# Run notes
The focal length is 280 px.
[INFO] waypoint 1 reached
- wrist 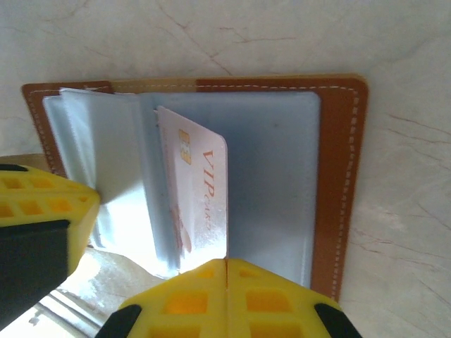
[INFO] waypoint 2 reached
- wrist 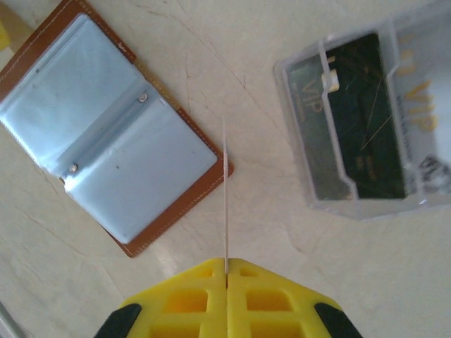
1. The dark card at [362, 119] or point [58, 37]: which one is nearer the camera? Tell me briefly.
The dark card at [362, 119] is closest.
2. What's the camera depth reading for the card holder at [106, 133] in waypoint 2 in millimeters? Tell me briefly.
188 millimeters, roughly.
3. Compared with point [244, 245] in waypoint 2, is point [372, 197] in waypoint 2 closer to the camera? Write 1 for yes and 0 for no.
1
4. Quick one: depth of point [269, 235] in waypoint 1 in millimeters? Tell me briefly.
It's roughly 117 millimeters from the lens.
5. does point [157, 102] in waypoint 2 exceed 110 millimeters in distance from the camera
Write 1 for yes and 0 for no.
1
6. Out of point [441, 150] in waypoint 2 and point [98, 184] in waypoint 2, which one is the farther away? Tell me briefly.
Point [98, 184] in waypoint 2 is the more distant one.
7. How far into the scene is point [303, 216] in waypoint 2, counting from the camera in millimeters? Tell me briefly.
It's roughly 204 millimeters from the lens.
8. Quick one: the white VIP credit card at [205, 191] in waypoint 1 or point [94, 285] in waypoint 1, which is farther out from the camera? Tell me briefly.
Point [94, 285] in waypoint 1.
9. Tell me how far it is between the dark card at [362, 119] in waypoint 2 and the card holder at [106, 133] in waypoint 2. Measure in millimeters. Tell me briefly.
~161 millimeters
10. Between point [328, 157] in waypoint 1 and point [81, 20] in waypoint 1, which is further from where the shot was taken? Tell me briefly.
Point [81, 20] in waypoint 1 is farther.
